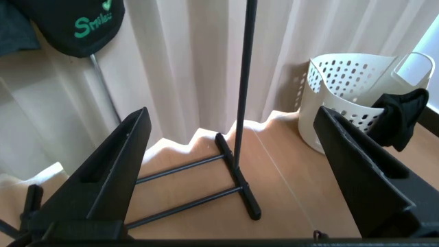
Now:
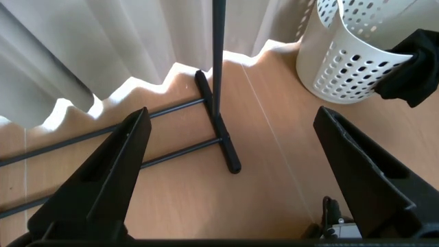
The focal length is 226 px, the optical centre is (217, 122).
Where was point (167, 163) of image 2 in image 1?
[192, 211]
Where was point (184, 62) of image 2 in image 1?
[206, 127]
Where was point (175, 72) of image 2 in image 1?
[198, 135]
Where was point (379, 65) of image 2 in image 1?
[362, 118]
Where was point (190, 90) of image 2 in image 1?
[211, 149]
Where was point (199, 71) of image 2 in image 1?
[219, 133]
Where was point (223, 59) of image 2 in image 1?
hidden
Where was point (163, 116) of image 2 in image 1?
[188, 170]
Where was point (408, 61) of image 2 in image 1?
[382, 113]
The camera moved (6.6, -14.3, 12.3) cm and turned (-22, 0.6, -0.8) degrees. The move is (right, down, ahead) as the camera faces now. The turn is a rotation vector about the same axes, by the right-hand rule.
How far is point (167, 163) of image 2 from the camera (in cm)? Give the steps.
Match in image 1: (192, 211)
Lens distortion: small
With the camera's turn undone = (192, 211) rotated by (22, -0.6, 0.8) degrees = (191, 120)
Parallax in y = 120 - 163 = -43 px
Pixels from centre = 120 - 122 = -2 px
Depth = (focal length × move down - pixels from centre × move ahead) / parallax = (226 × (-14.3) - (-2) × 12.3) / (-43) = (-3231.8 - (-24.6)) / (-43) = -3207.2 / (-43) = 74.6 cm
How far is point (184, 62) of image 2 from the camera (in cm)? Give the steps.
Match in image 1: (206, 127)
Lens distortion: small
With the camera's turn undone = (206, 127) rotated by (22, -0.6, 0.8) degrees = (203, 36)
Parallax in y = 36 - 62 = -26 px
Pixels from centre = 36 - 122 = -86 px
Depth = (focal length × move down - pixels from centre × move ahead) / parallax = (226 × (-14.3) - (-86) × 12.3) / (-26) = (-3231.8 - (-1057.8)) / (-26) = -2174 / (-26) = 83.6 cm
